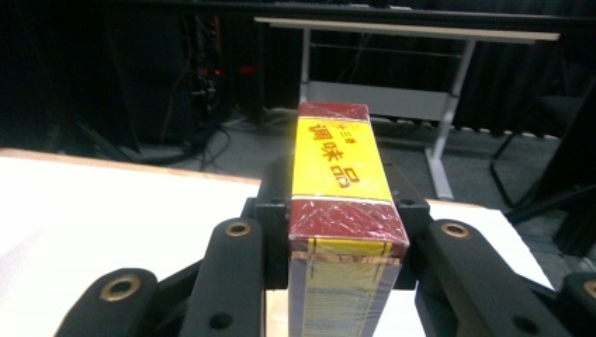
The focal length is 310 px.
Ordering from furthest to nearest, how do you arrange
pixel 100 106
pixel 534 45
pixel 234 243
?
1. pixel 534 45
2. pixel 100 106
3. pixel 234 243

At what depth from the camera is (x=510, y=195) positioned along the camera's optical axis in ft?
5.086

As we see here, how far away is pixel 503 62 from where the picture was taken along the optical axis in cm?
184.7

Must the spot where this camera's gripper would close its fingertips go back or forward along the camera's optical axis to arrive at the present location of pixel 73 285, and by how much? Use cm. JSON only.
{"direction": "forward", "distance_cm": 16.6}

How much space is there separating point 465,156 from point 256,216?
6.833ft

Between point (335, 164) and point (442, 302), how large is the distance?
4.2cm

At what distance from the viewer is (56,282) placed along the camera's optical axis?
280 mm

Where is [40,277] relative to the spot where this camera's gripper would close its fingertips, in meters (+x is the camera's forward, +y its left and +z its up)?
(0.172, 0.250, -0.096)

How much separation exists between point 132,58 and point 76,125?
0.395 m

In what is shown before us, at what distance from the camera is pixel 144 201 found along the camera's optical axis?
1.256 feet

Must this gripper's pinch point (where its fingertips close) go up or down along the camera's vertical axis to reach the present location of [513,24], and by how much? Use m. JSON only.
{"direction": "up", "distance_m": 0.440}

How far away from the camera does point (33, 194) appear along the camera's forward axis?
1.273 ft

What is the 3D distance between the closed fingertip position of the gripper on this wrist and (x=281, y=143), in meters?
1.808

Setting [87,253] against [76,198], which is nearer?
[87,253]

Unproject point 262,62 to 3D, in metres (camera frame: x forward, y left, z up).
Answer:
(1.514, 0.175, 0.524)

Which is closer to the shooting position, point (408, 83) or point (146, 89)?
point (146, 89)

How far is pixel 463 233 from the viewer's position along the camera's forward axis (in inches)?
2.82

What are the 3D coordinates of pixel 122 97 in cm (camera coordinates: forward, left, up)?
(130.1, 74.7, 30.2)

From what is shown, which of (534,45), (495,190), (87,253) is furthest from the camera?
(534,45)

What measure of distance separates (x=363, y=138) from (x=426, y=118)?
1.748 meters

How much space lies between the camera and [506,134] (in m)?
2.088

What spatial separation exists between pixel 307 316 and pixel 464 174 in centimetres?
187.0

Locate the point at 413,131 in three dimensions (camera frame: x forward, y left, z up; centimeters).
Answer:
(212.8, -81.2, 25.7)

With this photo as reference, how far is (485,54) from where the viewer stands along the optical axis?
1.844 metres

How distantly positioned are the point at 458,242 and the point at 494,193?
1798 mm

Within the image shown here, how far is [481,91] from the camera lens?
1.966 m

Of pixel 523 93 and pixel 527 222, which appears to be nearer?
pixel 527 222
